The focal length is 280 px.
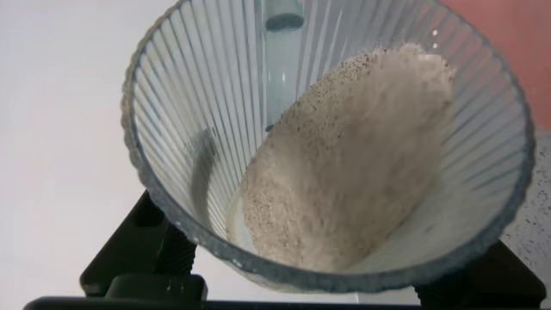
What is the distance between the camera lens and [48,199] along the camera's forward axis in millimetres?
346

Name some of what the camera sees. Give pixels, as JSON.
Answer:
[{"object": "whitish-grey powder", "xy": [353, 164]}, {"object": "cup", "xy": [190, 112]}, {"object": "pink bowl", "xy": [516, 25]}]

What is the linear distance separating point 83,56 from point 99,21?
0.045m

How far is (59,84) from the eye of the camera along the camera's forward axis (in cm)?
33.2

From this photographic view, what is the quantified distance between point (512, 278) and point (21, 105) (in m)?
0.451

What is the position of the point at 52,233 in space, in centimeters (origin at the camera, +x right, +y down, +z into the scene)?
(-27.9, 10.2, 35.3)

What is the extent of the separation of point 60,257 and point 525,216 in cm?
50.0

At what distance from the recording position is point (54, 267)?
1.175 ft

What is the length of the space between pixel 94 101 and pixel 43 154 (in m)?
0.091

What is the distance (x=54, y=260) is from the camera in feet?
1.172

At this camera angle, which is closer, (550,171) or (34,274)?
(550,171)

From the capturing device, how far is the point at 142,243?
7.3 cm

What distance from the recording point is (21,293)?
35.6cm

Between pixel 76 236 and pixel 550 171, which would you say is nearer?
pixel 550 171

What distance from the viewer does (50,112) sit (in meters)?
0.334

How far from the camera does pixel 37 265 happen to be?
0.355 metres

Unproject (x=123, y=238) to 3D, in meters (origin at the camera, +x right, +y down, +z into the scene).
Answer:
(-0.039, 0.023, 0.074)
